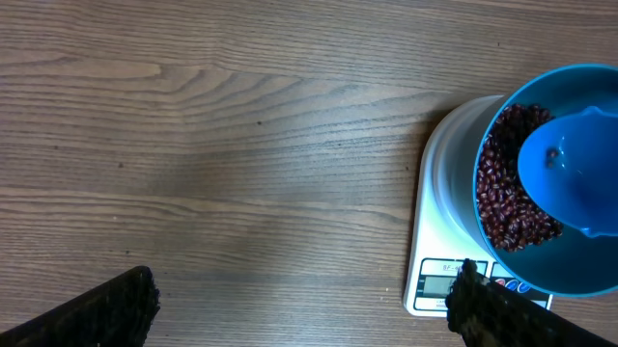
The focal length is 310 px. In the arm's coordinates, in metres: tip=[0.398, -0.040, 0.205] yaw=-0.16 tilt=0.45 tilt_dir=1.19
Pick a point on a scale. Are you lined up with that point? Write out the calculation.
Scale: pixel (442, 244)
Spot straight below the gripper: (285, 205)
Gap right in the image ≈ 0.151 m
Gap up in the image ≈ -0.035 m
Image right, in the arm's axes = (cos(yaw), sin(yaw)) = (cos(-0.16), sin(-0.16)) = (0.987, -0.159)
Image up, in the arm's axes = (-sin(yaw), cos(yaw)) = (0.159, 0.987)
Move = gap right * image right + gap up * image up = 0.151 * (0.987, -0.159) + (-0.035) * (0.159, 0.987) = (0.143, -0.059) m
New position = tip + move = (0.398, -0.040) + (0.143, -0.059) = (0.541, -0.099) m
Length of the move = sqrt(0.143^2 + (-0.059)^2) = 0.155 m
Lined up (within 0.02 m)? 0.155 >= 0.02, so no
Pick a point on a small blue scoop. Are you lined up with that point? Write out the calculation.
Small blue scoop: pixel (567, 160)
Spot straight below the gripper: (285, 205)
Gap right in the image ≈ 0.196 m
Gap up in the image ≈ 0.044 m
Image right, in the arm's axes = (cos(yaw), sin(yaw)) = (cos(-0.16), sin(-0.16)) = (0.987, -0.159)
Image up, in the arm's axes = (-sin(yaw), cos(yaw)) = (0.159, 0.987)
Move = gap right * image right + gap up * image up = 0.196 * (0.987, -0.159) + 0.044 * (0.159, 0.987) = (0.200, 0.012) m
New position = tip + move = (0.398, -0.040) + (0.200, 0.012) = (0.598, -0.028) m
Length of the move = sqrt(0.200^2 + 0.012^2) = 0.200 m
Lined up (within 0.02 m)? 0.200 >= 0.02, so no
